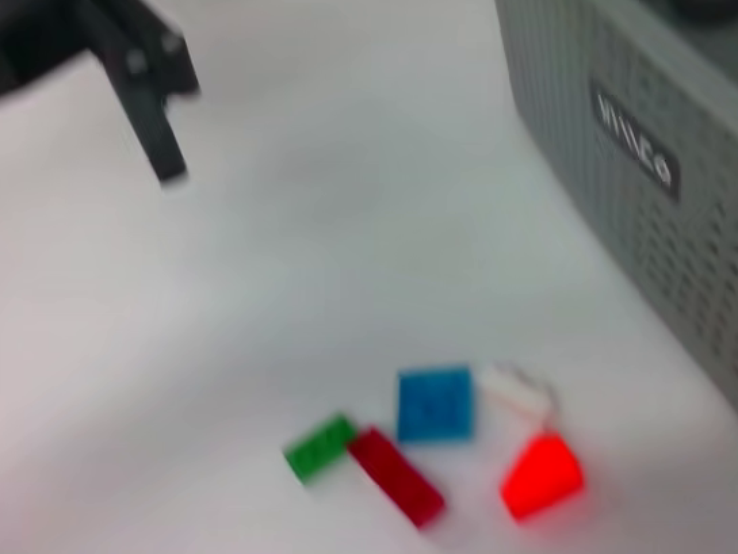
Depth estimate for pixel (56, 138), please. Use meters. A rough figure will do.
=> 0.56 meters
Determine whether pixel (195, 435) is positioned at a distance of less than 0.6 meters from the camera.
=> Yes
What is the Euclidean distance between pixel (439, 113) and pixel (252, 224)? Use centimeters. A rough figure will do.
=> 12 centimeters
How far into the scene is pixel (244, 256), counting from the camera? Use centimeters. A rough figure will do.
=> 44 centimeters
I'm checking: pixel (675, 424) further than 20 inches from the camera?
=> No
